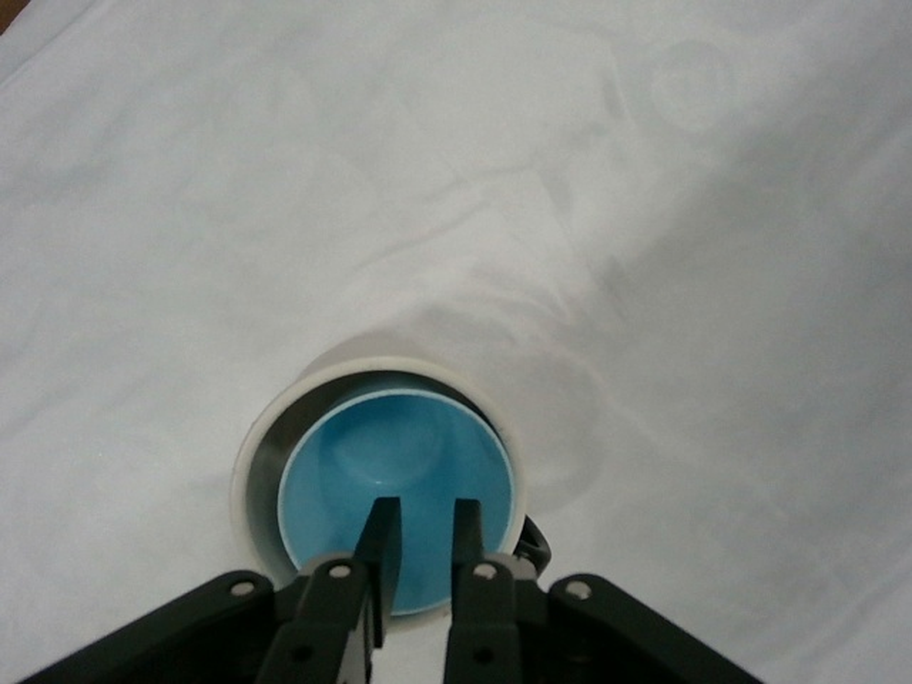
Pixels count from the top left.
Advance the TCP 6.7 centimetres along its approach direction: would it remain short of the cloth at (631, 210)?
yes
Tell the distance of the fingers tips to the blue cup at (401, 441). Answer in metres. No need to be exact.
0.08
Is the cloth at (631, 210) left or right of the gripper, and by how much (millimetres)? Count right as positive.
91
